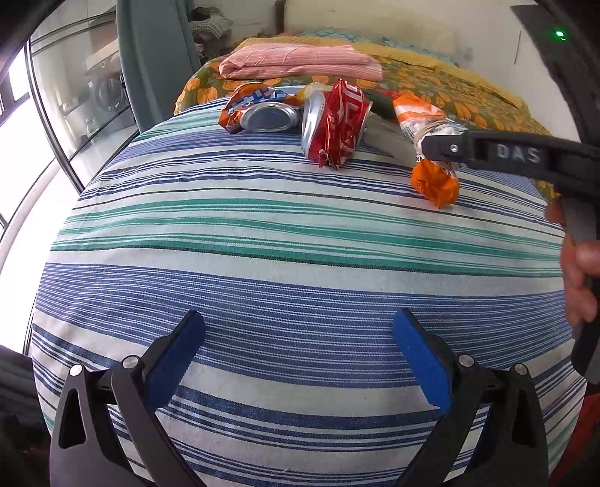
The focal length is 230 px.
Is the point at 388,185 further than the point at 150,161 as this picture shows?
No

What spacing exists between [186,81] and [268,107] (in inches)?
68.19

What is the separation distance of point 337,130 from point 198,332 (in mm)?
166

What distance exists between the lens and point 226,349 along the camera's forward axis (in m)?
0.104

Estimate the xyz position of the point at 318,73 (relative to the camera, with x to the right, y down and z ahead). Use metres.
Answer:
(0.040, -0.363, 0.368)

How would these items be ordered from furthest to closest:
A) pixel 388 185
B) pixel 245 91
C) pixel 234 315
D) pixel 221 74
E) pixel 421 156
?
1. pixel 221 74
2. pixel 245 91
3. pixel 388 185
4. pixel 421 156
5. pixel 234 315

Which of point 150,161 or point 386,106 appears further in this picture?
point 150,161

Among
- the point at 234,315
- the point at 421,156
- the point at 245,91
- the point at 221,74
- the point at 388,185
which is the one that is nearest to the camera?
the point at 234,315

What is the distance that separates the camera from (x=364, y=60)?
13.37 inches

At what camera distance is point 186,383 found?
9.2cm

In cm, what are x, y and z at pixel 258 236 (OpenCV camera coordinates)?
(-2.6, -0.9, 14.5)

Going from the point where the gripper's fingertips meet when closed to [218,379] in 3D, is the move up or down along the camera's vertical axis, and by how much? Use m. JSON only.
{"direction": "down", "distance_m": 0.028}

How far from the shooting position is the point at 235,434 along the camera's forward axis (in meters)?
0.078

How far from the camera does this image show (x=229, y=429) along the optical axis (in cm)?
8.0

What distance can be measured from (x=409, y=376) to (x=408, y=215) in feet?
0.370

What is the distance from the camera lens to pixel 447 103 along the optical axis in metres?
0.353

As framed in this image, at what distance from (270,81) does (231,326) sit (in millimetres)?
466

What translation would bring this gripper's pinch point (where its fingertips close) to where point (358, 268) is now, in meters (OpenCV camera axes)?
(0.035, -0.025, 0.001)

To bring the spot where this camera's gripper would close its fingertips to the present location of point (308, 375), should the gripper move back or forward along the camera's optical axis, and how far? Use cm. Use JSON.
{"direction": "back", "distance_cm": 3.3}

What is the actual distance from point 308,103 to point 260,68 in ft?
1.106

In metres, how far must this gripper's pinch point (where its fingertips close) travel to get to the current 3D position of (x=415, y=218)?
0.108

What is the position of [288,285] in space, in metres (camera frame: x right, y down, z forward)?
(-0.006, 0.019, 0.125)

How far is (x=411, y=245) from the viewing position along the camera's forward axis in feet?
0.463

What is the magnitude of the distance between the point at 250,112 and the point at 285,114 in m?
0.032

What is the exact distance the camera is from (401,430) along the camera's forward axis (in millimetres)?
77

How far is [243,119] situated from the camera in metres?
0.184

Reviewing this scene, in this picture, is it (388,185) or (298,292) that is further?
(388,185)
